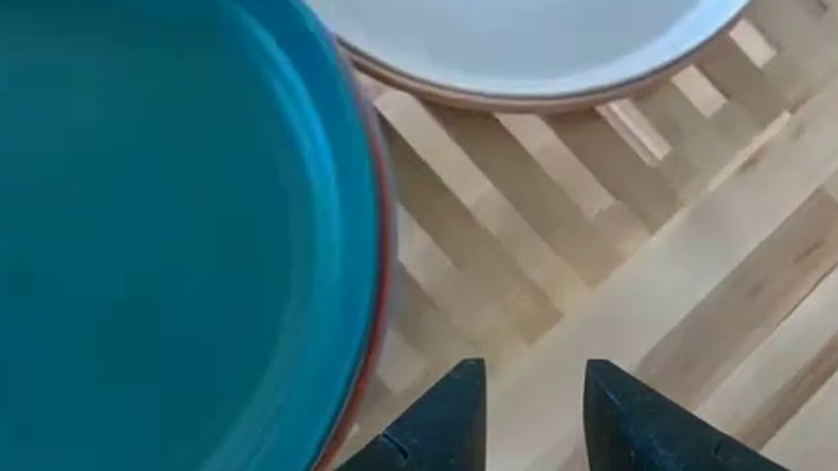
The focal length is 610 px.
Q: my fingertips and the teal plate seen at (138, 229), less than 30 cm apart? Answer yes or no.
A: yes
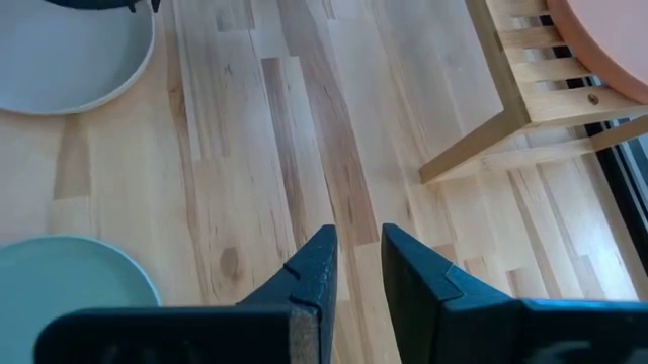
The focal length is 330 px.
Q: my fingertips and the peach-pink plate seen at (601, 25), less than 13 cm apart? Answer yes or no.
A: no
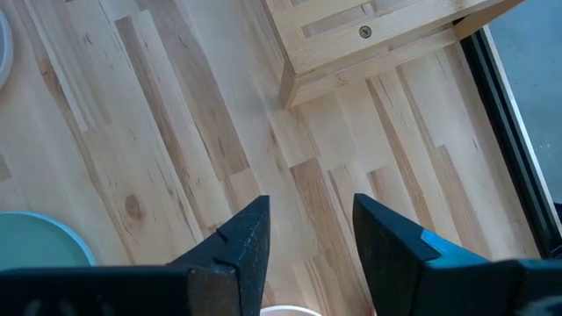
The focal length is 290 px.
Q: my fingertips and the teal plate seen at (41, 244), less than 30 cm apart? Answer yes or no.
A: no
